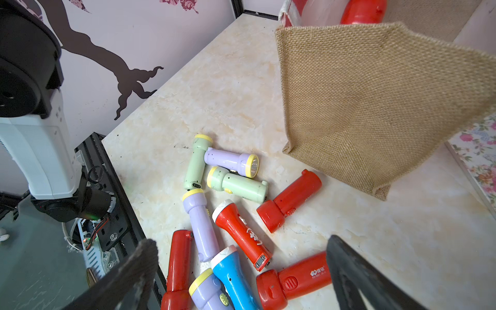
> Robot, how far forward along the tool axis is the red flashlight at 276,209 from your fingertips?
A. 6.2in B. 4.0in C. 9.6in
A
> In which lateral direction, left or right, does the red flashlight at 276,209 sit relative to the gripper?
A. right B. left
A
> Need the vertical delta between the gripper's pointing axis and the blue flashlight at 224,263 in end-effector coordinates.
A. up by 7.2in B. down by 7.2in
B
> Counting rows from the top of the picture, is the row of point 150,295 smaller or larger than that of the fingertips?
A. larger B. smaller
A
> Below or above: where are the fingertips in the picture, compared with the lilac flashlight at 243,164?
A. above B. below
B
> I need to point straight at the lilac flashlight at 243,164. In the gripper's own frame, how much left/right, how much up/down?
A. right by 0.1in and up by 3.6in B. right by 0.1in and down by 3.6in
B
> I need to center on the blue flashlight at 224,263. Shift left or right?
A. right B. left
B
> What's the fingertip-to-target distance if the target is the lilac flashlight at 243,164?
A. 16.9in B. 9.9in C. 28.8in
B
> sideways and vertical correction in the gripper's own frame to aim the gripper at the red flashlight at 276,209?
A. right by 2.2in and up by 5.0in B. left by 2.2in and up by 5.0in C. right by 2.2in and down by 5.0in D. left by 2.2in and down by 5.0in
C
